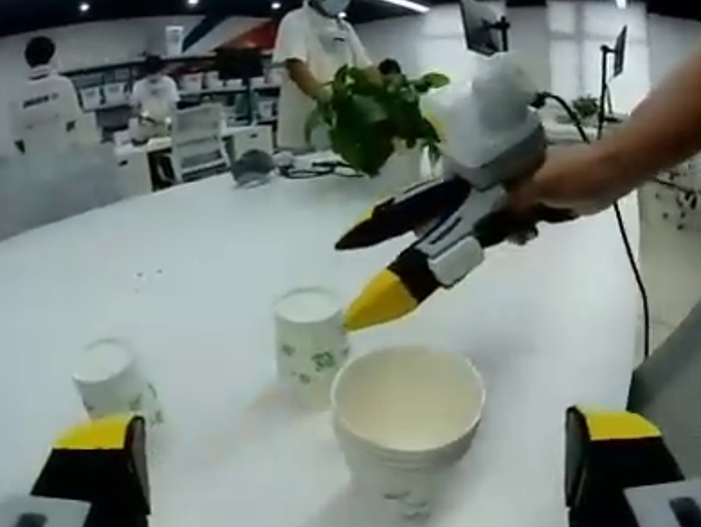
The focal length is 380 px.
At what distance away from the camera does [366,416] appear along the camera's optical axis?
0.179 metres

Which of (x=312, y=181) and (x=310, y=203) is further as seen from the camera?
(x=312, y=181)

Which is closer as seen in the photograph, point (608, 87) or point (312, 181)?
point (312, 181)

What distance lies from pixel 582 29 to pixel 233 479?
6.162m

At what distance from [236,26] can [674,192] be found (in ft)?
23.175

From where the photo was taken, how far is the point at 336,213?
0.757 meters

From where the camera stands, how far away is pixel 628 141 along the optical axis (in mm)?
204

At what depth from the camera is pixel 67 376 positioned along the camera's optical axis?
1.014ft

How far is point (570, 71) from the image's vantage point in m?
4.346

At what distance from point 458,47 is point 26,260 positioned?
19.863 ft

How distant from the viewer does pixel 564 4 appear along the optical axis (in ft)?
13.000

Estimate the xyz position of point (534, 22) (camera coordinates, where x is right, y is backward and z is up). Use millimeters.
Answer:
(2791, -4397, 3571)

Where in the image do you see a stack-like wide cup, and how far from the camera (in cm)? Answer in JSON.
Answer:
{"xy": [408, 421], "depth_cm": 17.6}

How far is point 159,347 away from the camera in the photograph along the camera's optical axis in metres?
0.369

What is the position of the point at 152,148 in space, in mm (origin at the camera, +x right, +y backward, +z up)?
(-1576, -2628, 885)

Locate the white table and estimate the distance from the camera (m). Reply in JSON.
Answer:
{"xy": [199, 258], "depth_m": 0.575}

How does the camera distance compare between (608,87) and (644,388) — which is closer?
(644,388)

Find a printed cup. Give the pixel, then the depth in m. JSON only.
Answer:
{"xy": [310, 343], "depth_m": 0.274}

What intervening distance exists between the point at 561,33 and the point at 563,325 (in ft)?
19.245

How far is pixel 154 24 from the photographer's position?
4239 millimetres
